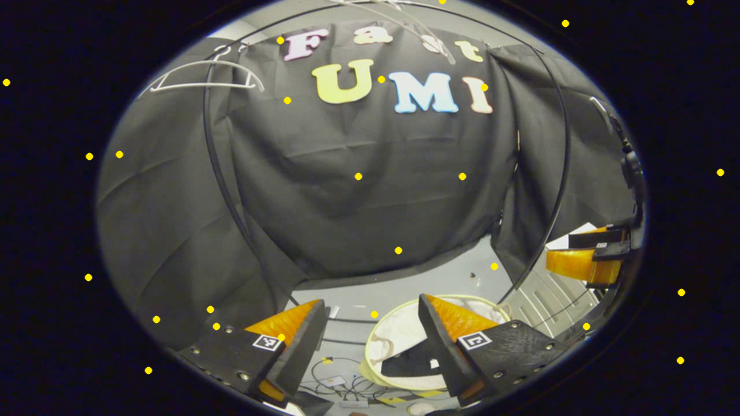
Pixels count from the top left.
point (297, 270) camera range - 121.6 centimeters.
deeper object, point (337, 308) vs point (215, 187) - Point (337, 308).
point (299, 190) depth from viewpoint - 86.9 centimeters.
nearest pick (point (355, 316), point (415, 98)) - Point (415, 98).
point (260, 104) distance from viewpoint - 66.2 centimeters.
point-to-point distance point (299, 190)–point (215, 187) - 44.3 centimeters.
